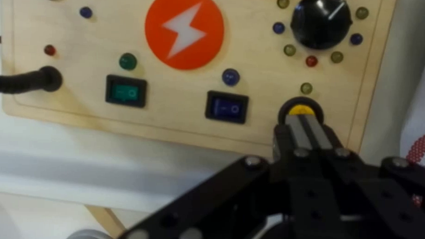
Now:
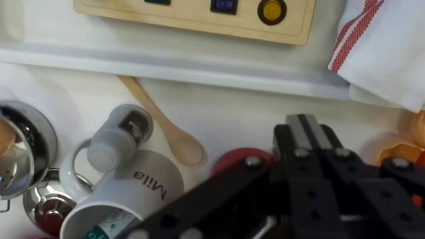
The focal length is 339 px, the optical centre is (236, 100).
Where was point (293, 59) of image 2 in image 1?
hidden
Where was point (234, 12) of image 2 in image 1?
[242, 120]
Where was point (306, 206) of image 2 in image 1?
on the gripper
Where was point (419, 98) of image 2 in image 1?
out of view
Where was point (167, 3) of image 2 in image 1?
[141, 105]
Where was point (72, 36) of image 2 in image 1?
[10, 137]
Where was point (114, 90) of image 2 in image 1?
[70, 211]
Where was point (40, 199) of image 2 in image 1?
out of view
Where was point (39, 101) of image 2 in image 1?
out of view
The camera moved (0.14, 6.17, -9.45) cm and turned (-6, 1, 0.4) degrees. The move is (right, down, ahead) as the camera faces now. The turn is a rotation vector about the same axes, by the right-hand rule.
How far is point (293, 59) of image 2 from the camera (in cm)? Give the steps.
In image 1: hidden, so can't triangulate
Estimated depth: about 30.5 cm
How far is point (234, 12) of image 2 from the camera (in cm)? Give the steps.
In image 1: (242, 120)
Lens distortion: small
With the camera's turn undone = (242, 120) rotated by (6, -1, -0.4) degrees = (236, 84)
Disparity in y = 84 - 12 = 72 px
Pixels from centre = 84 - 100 = -16 px
Depth = (focal length * move down - pixels from centre * move ahead) / disparity = (339 * 6.17 - (-16) * (-9.45)) / 72 = (2091.63 - 151.2) / 72 = 1940.43 / 72 = 27.0 cm
